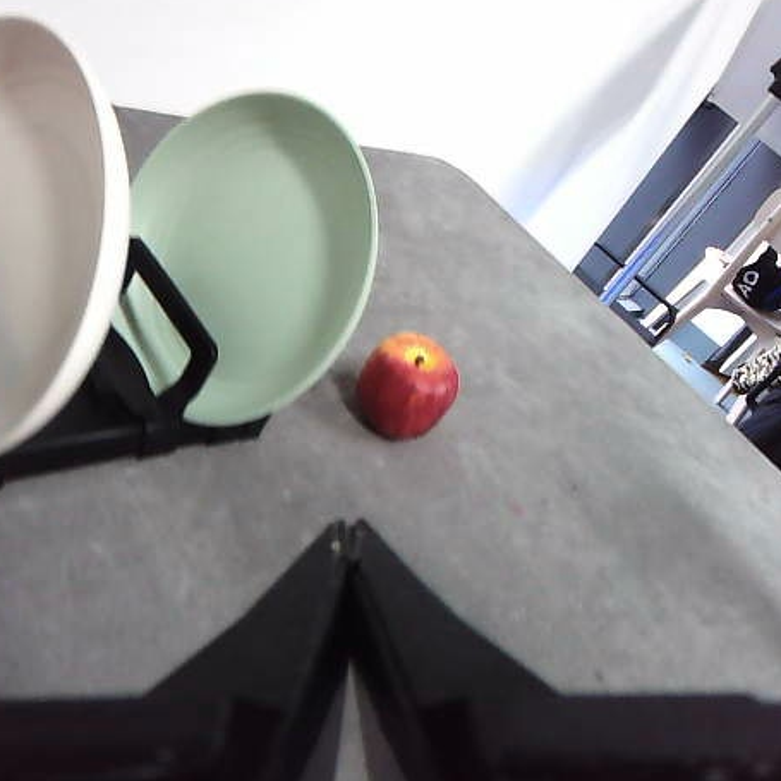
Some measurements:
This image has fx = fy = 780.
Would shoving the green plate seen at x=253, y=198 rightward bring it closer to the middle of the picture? Yes
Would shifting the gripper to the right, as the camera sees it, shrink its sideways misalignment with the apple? Yes
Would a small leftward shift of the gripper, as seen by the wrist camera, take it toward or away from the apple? Away from
